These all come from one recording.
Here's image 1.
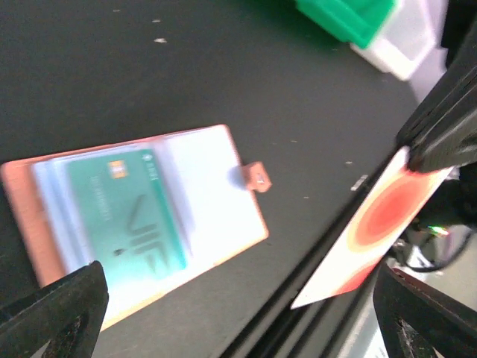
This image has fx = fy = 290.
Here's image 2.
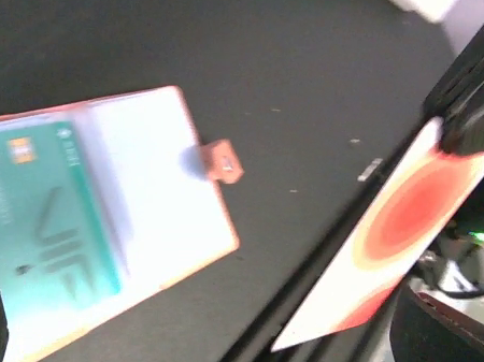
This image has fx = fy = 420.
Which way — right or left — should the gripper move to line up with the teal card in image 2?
Left
